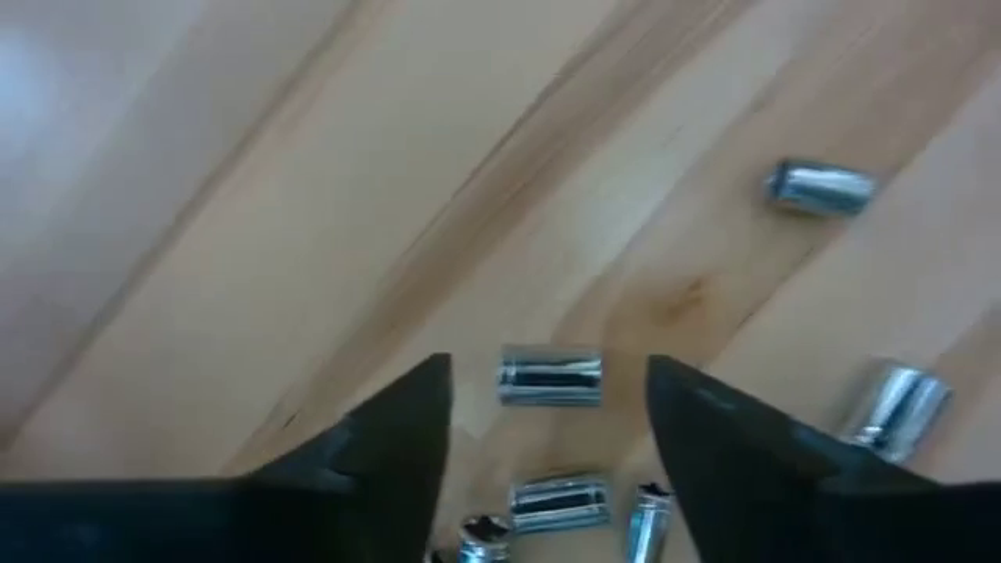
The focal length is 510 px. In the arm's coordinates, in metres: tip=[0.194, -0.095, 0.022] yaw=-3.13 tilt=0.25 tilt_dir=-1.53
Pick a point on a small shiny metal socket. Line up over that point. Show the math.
Small shiny metal socket: at (548, 374)
Spot straight below the gripper: (542, 341)
Offset right in the picture ≈ 0.002 m
Offset up in the picture ≈ -0.007 m
Picture right, in the arm's axes = (cos(yaw), sin(yaw)) = (cos(-3.13), sin(-3.13)) = (-1.000, -0.012)
Picture up, in the arm's axes = (-sin(yaw), cos(yaw)) = (0.012, -1.000)
Move = offset right × picture right + offset up × picture up = 0.002 × (-1.000, -0.012) + (-0.007) × (0.012, -1.000) = (-0.002, 0.007) m
Target = tip + move = (0.194, -0.095) + (-0.002, 0.007) = (0.192, -0.088) m
Distance to move = √((-0.002)² + 0.007²) = 0.007 m
Lined up before the move (within 0.02 m)? 0.007 < 0.02, so yes
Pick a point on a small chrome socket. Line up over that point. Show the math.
Small chrome socket: at (818, 188)
Spot straight below the gripper: (542, 341)
Offset right in the picture ≈ 0.068 m
Offset up in the picture ≈ 0.042 m
Picture right, in the arm's axes = (cos(yaw), sin(yaw)) = (cos(-3.13), sin(-3.13)) = (-1.000, -0.012)
Picture up, in the arm's axes = (-sin(yaw), cos(yaw)) = (0.012, -1.000)
Move = offset right × picture right + offset up × picture up = 0.068 × (-1.000, -0.012) + 0.042 × (0.012, -1.000) = (-0.067, -0.043) m
Target = tip + move = (0.194, -0.095) + (-0.067, -0.043) = (0.127, -0.138) m
Distance to move = √((-0.067)² + (-0.043)²) = 0.080 m
Lined up before the move (within 0.02 m)? 0.080 ≥ 0.02, so no
